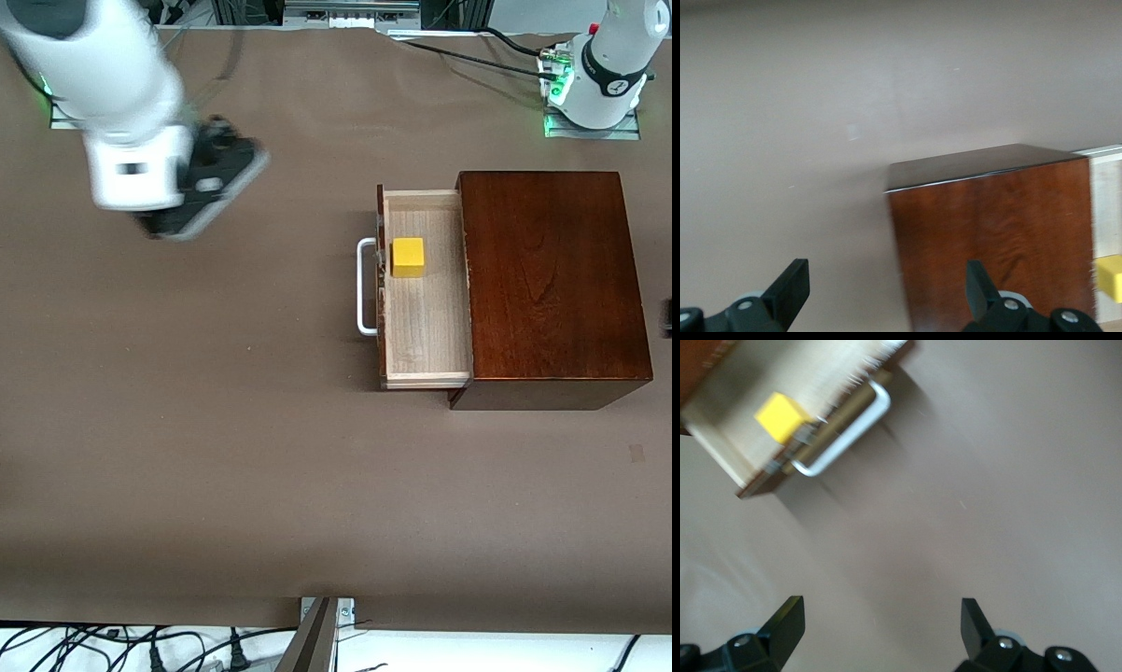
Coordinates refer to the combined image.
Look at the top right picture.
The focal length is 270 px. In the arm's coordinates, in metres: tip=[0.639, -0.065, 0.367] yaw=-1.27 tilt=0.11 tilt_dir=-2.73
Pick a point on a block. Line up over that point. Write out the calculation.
Block: pixel (1109, 277)
Spot straight below the gripper: (892, 195)
Error right in the image ≈ 0.330 m
Error up in the image ≈ -0.159 m
Image right, in the arm's axes = (cos(yaw), sin(yaw)) = (cos(-1.27), sin(-1.27)) = (0.296, -0.955)
Image up, in the arm's axes = (-sin(yaw), cos(yaw)) = (0.955, 0.296)
Move = error right * image right + error up * image up = 0.330 * (0.296, -0.955) + (-0.159) * (0.955, 0.296) = (-0.054, -0.362) m
Target = tip + move = (0.639, -0.065) + (-0.054, -0.362) = (0.585, -0.427) m
Distance to move = sqrt((-0.054)^2 + (-0.362)^2) = 0.366 m
Lined up before moving (within 0.02 m)? 0.366 >= 0.02, so no
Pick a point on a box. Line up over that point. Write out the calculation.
Box: pixel (991, 242)
Spot straight below the gripper: (892, 195)
Error right in the image ≈ 0.121 m
Error up in the image ≈ -0.064 m
Image right, in the arm's axes = (cos(yaw), sin(yaw)) = (cos(-1.27), sin(-1.27)) = (0.296, -0.955)
Image up, in the arm's axes = (-sin(yaw), cos(yaw)) = (0.955, 0.296)
Move = error right * image right + error up * image up = 0.121 * (0.296, -0.955) + (-0.064) * (0.955, 0.296) = (-0.025, -0.134) m
Target = tip + move = (0.639, -0.065) + (-0.025, -0.134) = (0.614, -0.199) m
Distance to move = sqrt((-0.025)^2 + (-0.134)^2) = 0.136 m
Lined up before moving (within 0.02 m)? 0.136 >= 0.02, so no
